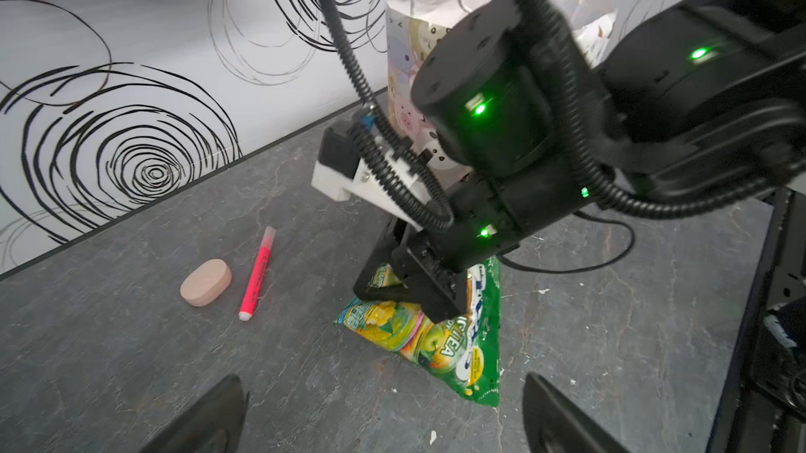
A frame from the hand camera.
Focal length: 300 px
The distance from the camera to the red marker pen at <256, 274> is 15.6 inches.
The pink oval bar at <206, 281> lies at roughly 14.8 inches from the camera.
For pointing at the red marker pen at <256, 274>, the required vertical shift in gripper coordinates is down.
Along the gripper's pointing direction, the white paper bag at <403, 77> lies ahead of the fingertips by 12.1 inches.
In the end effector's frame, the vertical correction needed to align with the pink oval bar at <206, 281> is 5.9 inches down.
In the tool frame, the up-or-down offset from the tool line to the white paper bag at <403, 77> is 2.7 inches up.
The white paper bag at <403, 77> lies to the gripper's right.
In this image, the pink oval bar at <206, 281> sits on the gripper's left.
